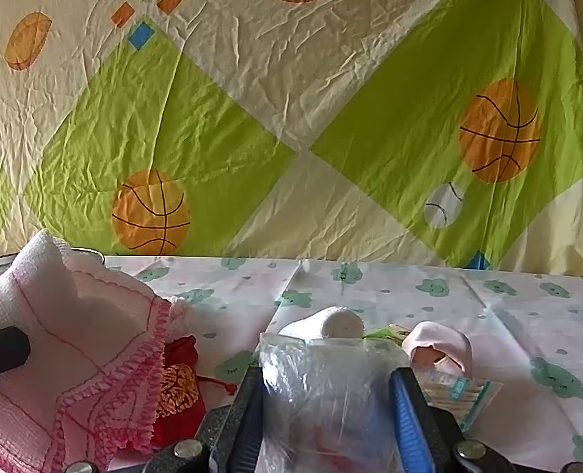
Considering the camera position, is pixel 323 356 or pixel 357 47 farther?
pixel 357 47

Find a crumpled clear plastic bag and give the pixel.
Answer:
(329,428)

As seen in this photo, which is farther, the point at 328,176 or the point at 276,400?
the point at 328,176

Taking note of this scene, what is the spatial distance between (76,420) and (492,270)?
1.864 feet

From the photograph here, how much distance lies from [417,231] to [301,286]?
20.2 cm

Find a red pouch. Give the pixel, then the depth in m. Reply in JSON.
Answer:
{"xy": [182, 398], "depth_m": 0.203}

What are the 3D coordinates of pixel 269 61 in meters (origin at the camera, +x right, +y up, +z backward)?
(-0.035, 0.250, -0.495)

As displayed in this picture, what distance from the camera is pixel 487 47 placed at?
0.450 m

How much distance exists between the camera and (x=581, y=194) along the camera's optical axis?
0.435 metres

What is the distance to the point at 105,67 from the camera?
524mm

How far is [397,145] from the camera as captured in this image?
0.517 meters

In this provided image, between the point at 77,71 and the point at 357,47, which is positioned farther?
the point at 77,71

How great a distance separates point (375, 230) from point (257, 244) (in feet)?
0.594

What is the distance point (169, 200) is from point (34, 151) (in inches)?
12.47

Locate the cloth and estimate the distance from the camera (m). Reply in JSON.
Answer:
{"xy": [79, 349], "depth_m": 0.145}

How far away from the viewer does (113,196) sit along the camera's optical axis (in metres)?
0.573

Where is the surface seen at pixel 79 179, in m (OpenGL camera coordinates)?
(-0.369, 0.108, -0.574)

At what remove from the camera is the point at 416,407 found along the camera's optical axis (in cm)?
8.6

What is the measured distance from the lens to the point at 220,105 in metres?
0.516

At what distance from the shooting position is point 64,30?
0.518 m
